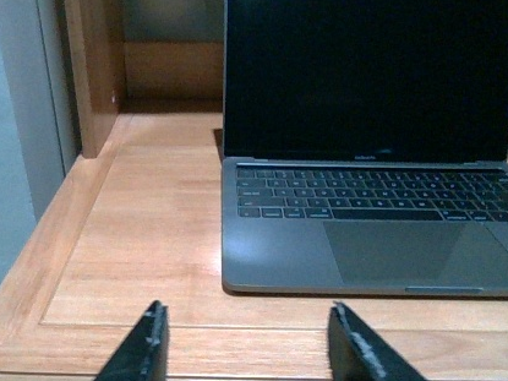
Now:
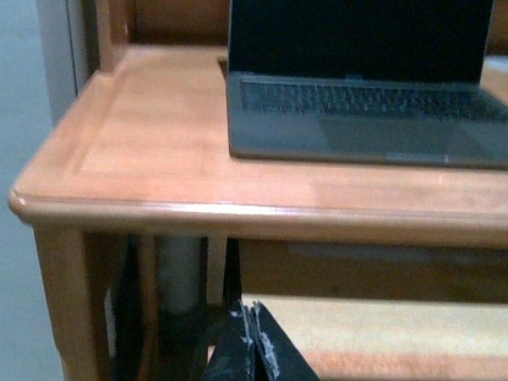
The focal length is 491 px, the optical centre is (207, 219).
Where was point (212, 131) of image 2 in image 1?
[203, 249]
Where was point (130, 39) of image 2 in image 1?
[119, 108]
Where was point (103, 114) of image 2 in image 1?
[81, 222]
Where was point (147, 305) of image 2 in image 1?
hidden
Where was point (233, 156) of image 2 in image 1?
[226, 292]
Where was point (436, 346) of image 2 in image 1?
out of view
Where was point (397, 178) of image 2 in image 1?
[422, 322]
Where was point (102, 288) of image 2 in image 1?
out of view
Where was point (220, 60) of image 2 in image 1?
[216, 133]
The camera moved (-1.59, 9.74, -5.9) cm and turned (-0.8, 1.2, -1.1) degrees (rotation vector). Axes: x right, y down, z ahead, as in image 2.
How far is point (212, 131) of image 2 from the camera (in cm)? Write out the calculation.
In image 1: (203, 249)
Lens distortion: small
Corrected for the turn = (203, 249) rotated by (0.8, -1.2, 1.1) degrees = (192, 242)
Parallax in y = 242 − 131 = 111 px
Pixels from centre = 242 − 219 = 23 px
Depth = (focal length × move down − pixels from centre × move ahead) ÷ parallax = (491 × 9.74 − 23 × (-5.9)) ÷ 111 = (4782.34 − (-135.7)) ÷ 111 = 4918.04 ÷ 111 = 44.3 cm
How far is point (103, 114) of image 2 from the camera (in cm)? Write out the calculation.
In image 1: (81, 222)
Lens distortion: small
Corrected for the turn = (81, 222) rotated by (0.8, -1.2, 1.1) degrees = (70, 213)
Parallax in y = 213 − 114 = 99 px
Pixels from centre = 213 − 219 = -6 px
Depth = (focal length × move down − pixels from centre × move ahead) ÷ parallax = (491 × 9.74 − (-6) × (-5.9)) ÷ 99 = (4782.34 − 35.4) ÷ 99 = 4746.94 ÷ 99 = 47.9 cm
